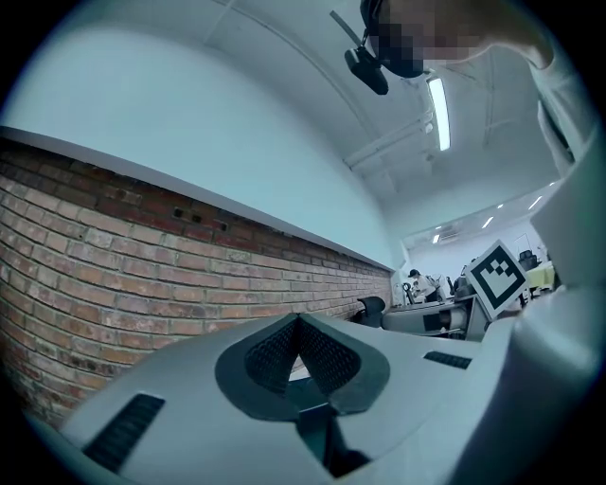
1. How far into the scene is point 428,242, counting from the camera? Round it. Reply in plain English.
The z-distance from the camera to point 428,242 is 380 cm.
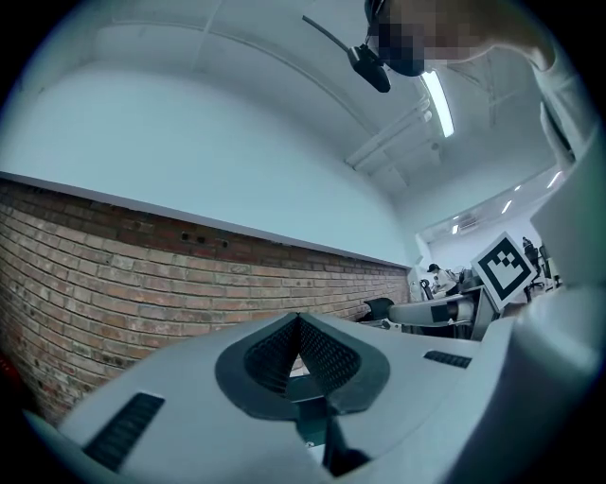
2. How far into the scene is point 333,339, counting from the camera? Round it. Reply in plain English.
The z-distance from the camera to point 333,339 is 7 cm.
